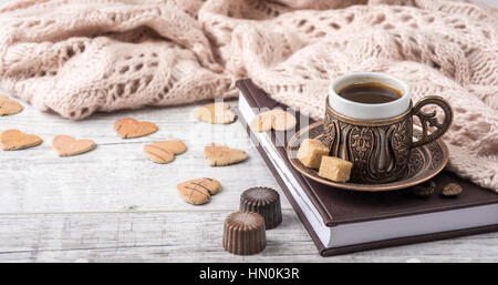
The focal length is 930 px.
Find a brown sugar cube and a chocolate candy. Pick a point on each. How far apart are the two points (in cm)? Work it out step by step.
Brown sugar cube: at (335, 169), depth: about 63.2 cm
Chocolate candy: at (245, 233), depth: about 62.5 cm
Difference in the image plane: about 7.5 cm
Depth difference = 63.2 - 62.5 = 0.7 cm
Distance = sqrt(difference in the image plane^2 + depth difference^2) = sqrt(7.5^2 + 0.7^2) = 7.5 cm
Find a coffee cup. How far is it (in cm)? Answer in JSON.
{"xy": [377, 124], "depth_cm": 63.2}
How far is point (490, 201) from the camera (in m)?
0.636
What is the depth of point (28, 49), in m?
0.832
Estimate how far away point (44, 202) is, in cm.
68.9
